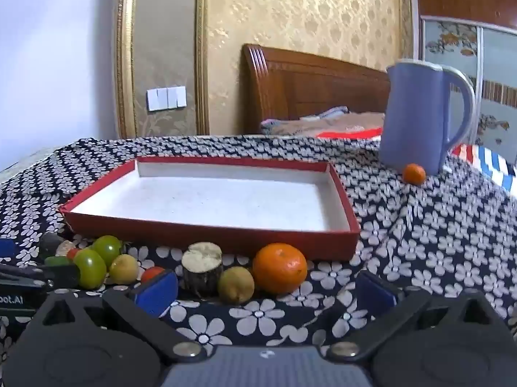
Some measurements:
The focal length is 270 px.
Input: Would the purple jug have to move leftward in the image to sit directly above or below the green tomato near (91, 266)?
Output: Yes.
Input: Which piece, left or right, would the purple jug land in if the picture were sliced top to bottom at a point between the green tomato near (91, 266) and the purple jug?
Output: Right.
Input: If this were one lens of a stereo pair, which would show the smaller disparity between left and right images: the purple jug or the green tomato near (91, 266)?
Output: The purple jug.
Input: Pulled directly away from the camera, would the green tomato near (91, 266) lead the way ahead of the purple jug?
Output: No.
